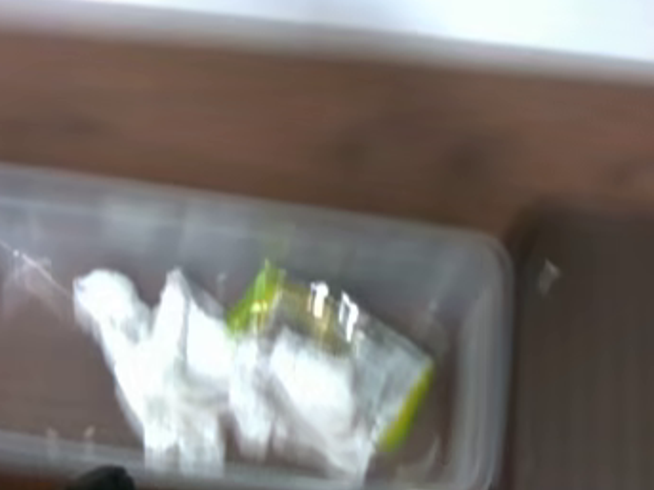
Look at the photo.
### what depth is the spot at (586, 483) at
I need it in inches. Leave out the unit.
13.6

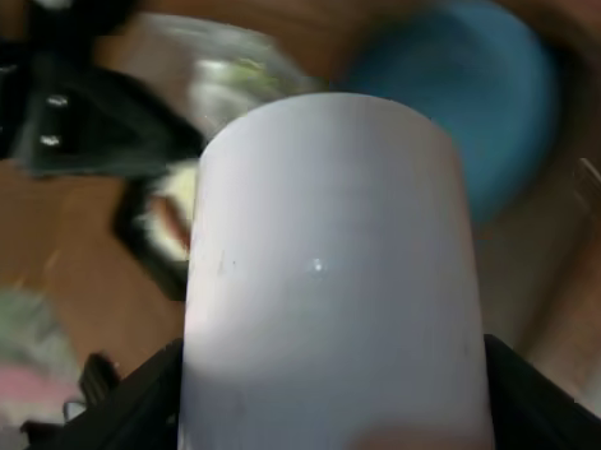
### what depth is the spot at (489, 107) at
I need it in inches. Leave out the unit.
13.2

